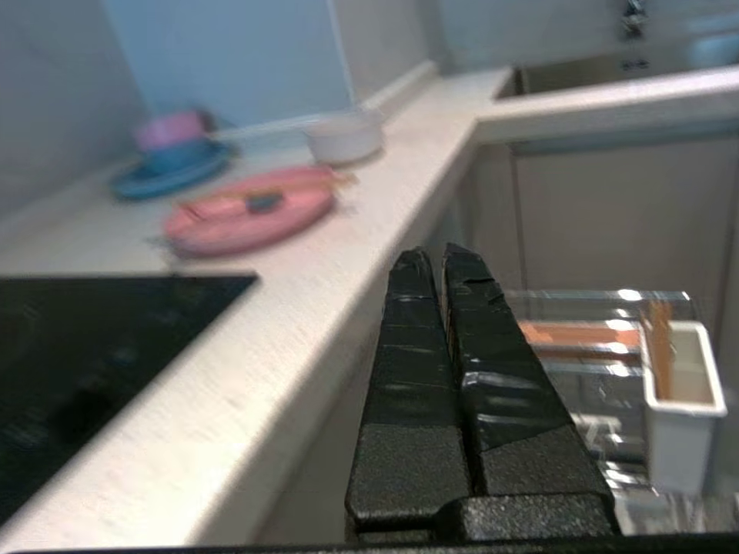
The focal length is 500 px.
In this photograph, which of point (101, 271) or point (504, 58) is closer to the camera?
point (101, 271)

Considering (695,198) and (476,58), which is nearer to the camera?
(695,198)

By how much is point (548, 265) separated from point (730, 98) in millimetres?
351

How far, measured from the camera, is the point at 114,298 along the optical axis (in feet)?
1.459

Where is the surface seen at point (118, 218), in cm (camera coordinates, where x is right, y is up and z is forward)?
(-34.0, 8.0, 69.7)

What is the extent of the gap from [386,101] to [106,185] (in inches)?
19.24

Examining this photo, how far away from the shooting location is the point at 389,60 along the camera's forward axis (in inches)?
35.36

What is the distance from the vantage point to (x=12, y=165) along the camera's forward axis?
0.746 m

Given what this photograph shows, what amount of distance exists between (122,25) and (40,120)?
0.710ft

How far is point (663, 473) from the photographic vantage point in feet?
1.946

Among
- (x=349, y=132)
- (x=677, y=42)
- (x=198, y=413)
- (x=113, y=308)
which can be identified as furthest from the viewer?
(x=677, y=42)

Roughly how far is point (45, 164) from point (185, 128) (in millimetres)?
212

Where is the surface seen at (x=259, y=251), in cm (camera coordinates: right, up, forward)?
(-10.6, 2.5, 48.8)

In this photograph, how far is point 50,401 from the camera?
0.335m

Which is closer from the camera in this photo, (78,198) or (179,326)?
(179,326)

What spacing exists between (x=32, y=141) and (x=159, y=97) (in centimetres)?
22.7

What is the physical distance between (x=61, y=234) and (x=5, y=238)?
0.294ft

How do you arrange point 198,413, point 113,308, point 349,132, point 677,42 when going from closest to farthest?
point 198,413
point 113,308
point 349,132
point 677,42

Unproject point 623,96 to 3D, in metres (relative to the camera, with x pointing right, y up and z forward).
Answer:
(0.365, 0.259, 0.702)

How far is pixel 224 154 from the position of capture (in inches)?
33.50

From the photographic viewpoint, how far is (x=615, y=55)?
3.365ft

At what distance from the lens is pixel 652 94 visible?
67.3cm

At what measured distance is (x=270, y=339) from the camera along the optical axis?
34.4cm
